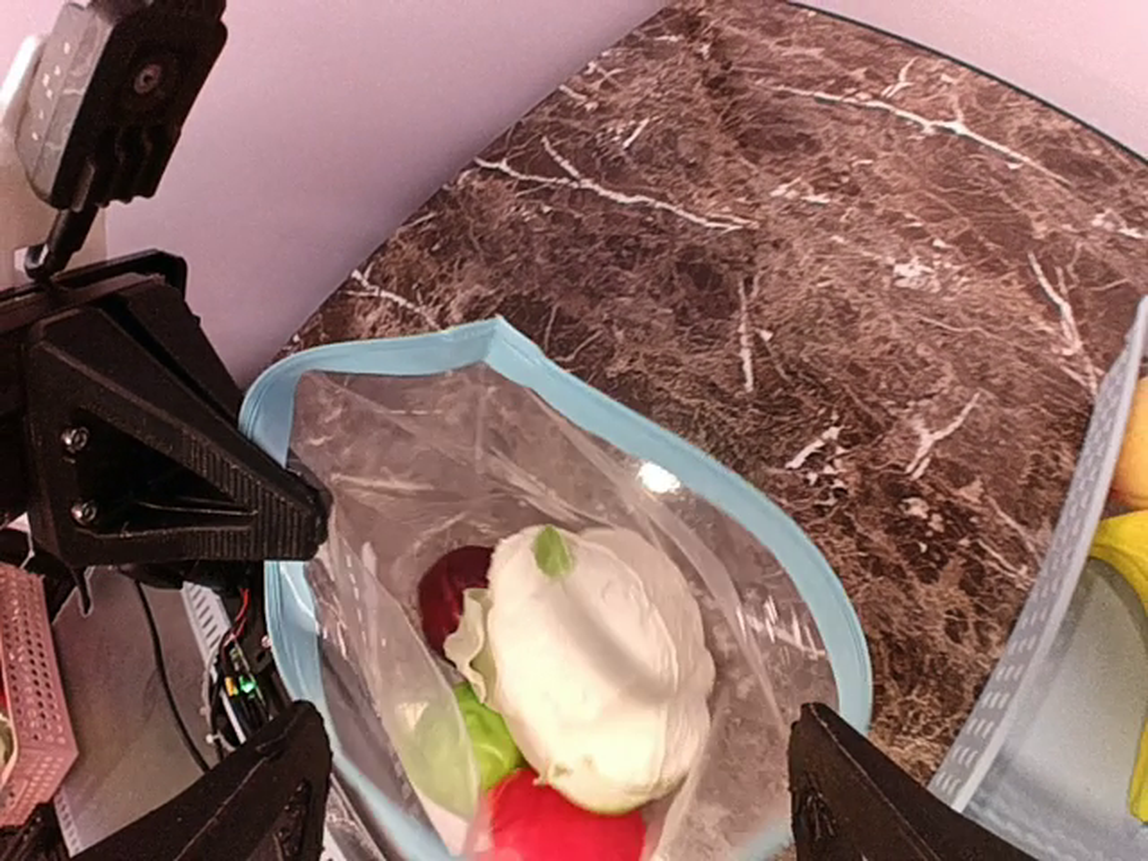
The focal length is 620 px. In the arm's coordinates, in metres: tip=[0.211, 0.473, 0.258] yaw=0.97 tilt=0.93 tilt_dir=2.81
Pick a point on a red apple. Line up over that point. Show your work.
Red apple: at (535, 826)
Going straight down, the gripper lands at: (673, 720)
Gap right in the picture: about -0.062 m
Gap up in the picture: about -0.046 m
Picture right, in the arm's axes = (cos(yaw), sin(yaw)) = (cos(0.97), sin(0.97)) = (0.565, 0.825)
Picture up, in the arm's axes = (-sin(yaw), cos(yaw)) = (-0.825, 0.565)
Move = gap right * picture right + gap up * picture up = -0.062 * (0.565, 0.825) + (-0.046) * (-0.825, 0.565) = (0.003, -0.077) m
New position = tip + move = (0.211, 0.473) + (0.003, -0.077) = (0.214, 0.396) m
Distance to move = sqrt(0.003^2 + (-0.077)^2) = 0.077 m
Lined up before the move (within 0.02 m)? 0.077 >= 0.02, so no
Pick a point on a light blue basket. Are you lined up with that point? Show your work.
Light blue basket: at (492, 345)
Going straight down, the gripper lands at: (673, 720)
Gap right in the picture: about -0.020 m
Gap up in the picture: about 0.087 m
Picture right, in the arm's axes = (cos(yaw), sin(yaw)) = (cos(0.97), sin(0.97)) = (0.565, 0.825)
Picture up, in the arm's axes = (-sin(yaw), cos(yaw)) = (-0.825, 0.565)
Move = gap right * picture right + gap up * picture up = -0.020 * (0.565, 0.825) + 0.087 * (-0.825, 0.565) = (-0.083, 0.033) m
New position = tip + move = (0.211, 0.473) + (-0.083, 0.033) = (0.128, 0.506) m
Distance to move = sqrt((-0.083)^2 + 0.033^2) = 0.089 m
Lined up (within 0.02 m)? 0.089 >= 0.02, so no
